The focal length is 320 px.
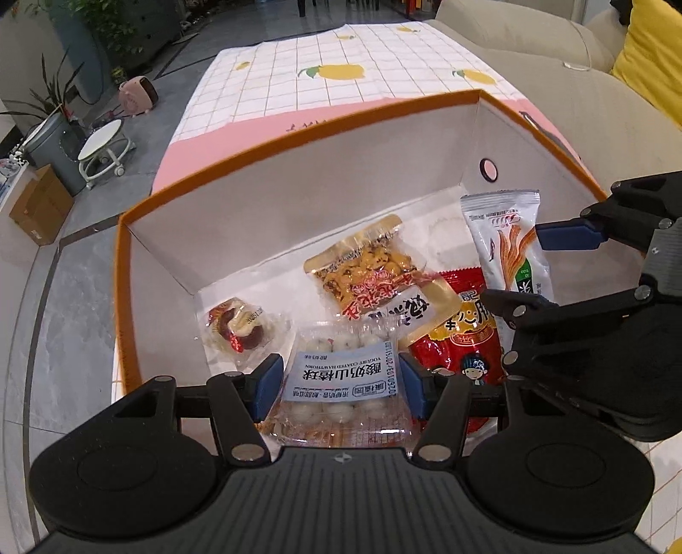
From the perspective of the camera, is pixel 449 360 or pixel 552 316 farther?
pixel 449 360

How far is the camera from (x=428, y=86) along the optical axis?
41.9cm

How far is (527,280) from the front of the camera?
6.68 inches

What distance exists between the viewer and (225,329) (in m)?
0.21

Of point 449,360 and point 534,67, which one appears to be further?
point 534,67

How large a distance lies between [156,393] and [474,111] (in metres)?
0.28

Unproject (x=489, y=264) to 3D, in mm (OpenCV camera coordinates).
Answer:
(84, -12, 170)

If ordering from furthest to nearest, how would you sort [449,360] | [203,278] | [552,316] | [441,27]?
[441,27] → [203,278] → [449,360] → [552,316]

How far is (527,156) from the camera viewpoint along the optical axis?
197mm

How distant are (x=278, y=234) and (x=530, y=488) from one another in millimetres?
241

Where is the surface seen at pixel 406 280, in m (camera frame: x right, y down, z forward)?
(0.043, -0.004, 0.218)

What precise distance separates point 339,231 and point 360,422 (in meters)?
0.18

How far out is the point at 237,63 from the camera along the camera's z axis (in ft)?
1.81

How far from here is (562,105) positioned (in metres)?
0.40

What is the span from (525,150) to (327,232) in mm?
181

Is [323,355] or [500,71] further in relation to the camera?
[500,71]

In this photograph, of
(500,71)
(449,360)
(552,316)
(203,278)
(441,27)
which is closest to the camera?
(552,316)

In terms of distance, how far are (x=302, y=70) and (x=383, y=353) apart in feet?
1.79

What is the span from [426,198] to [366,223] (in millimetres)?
66

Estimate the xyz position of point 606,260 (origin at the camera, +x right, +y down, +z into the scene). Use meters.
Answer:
(0.179, -0.017, 0.161)

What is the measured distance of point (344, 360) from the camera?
0.15 meters

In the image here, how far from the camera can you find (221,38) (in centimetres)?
199.1

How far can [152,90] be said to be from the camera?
1284mm
